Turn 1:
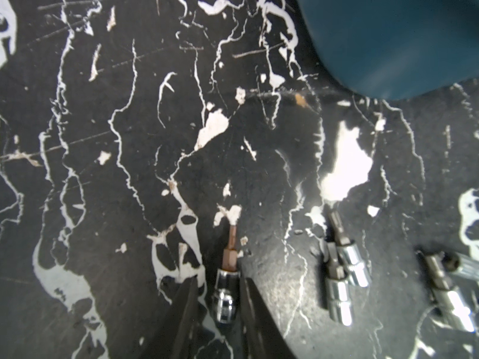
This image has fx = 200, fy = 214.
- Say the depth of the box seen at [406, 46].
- I'd say 7.0 cm.
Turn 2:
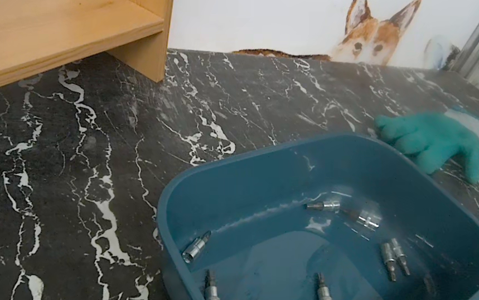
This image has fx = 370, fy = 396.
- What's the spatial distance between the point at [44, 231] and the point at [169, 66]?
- My estimate is 28.2 cm.
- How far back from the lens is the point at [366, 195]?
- The depth is 38.2 cm.
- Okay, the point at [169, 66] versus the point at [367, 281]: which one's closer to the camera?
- Should be the point at [367, 281].
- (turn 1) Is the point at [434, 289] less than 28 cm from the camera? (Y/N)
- Y
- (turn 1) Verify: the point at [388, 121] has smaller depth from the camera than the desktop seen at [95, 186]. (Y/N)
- N
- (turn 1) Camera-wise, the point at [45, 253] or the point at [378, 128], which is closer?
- That would be the point at [45, 253].
